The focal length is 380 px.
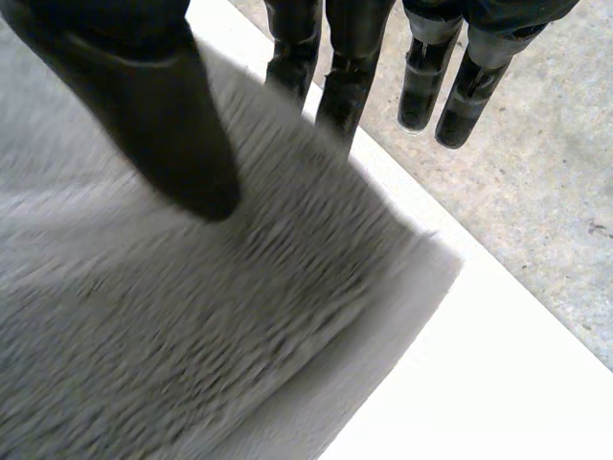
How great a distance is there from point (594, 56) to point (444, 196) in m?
0.223

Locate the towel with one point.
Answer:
[192,316]

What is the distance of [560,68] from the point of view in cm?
43.6

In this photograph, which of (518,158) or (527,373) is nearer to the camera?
(527,373)

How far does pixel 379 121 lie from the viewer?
0.563m

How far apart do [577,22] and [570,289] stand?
0.310 metres

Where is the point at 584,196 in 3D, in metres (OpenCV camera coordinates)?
(0.330, -0.035, 0.437)

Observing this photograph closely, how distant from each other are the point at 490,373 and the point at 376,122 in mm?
375

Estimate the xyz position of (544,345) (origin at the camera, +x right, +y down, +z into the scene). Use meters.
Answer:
(0.260, 0.128, 0.403)

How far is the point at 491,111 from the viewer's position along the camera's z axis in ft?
1.576

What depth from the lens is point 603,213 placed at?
429 millimetres

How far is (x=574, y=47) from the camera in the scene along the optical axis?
0.427 m

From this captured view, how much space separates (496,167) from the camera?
1.589ft

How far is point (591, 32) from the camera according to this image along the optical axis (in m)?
0.418

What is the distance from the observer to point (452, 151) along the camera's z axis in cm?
51.1

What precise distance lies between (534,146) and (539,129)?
2.0 centimetres

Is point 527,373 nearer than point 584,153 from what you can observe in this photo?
Yes

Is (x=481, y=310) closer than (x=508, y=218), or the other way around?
(x=481, y=310)
